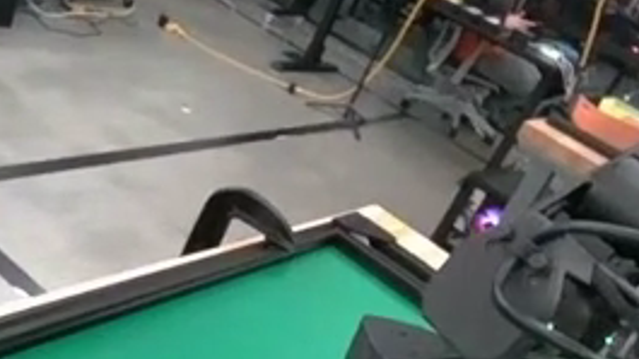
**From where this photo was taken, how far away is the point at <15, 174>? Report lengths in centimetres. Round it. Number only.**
235

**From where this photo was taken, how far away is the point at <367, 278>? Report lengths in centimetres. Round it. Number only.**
81

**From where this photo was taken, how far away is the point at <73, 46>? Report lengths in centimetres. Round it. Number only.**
356

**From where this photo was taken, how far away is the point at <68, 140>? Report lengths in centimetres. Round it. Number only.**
271

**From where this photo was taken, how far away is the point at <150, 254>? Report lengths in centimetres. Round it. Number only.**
229

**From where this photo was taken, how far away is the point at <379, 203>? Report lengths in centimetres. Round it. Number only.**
347

